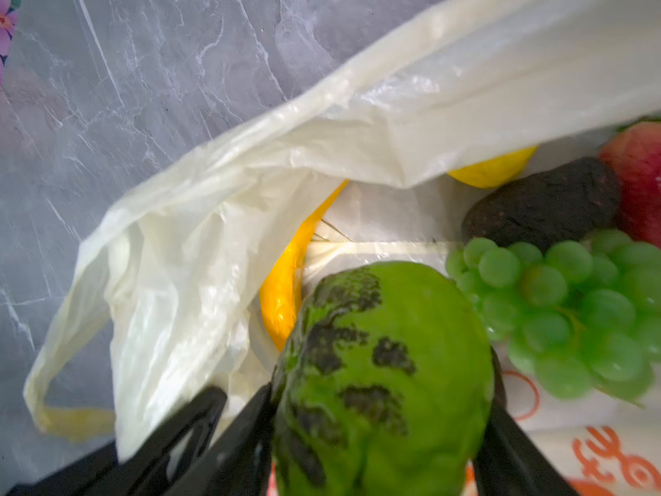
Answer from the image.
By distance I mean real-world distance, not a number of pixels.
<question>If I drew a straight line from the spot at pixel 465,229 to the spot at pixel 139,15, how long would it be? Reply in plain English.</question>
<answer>Somewhere around 33.0 cm.</answer>
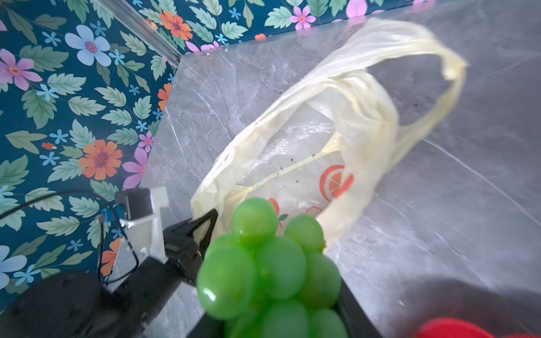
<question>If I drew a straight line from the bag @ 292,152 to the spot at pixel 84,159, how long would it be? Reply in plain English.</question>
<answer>Somewhere around 56.0 cm.</answer>
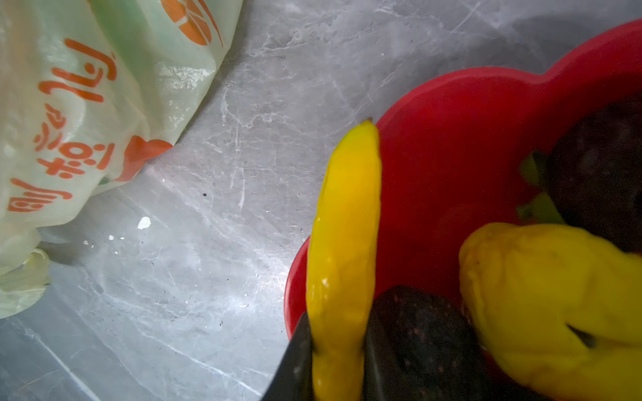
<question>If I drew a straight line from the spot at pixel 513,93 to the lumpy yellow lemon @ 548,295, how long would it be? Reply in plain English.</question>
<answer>Somewhere around 7.3 cm.</answer>
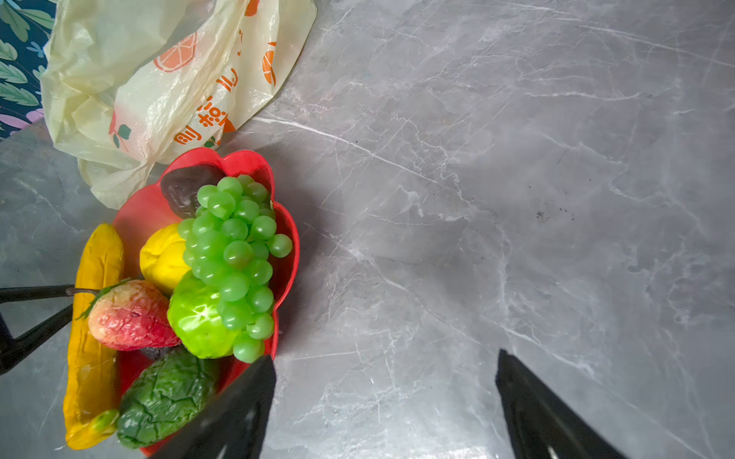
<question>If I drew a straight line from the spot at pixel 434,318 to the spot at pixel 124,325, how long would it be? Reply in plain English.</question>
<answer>Somewhere around 24.8 cm.</answer>
